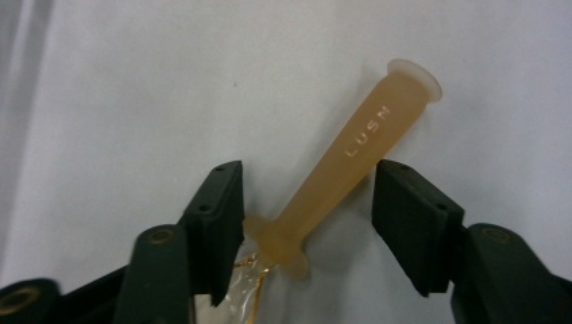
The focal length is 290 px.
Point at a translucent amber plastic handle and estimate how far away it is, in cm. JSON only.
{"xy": [390, 111], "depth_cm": 9.3}
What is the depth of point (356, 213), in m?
0.108
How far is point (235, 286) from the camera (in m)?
0.093
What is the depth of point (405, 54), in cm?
11.1
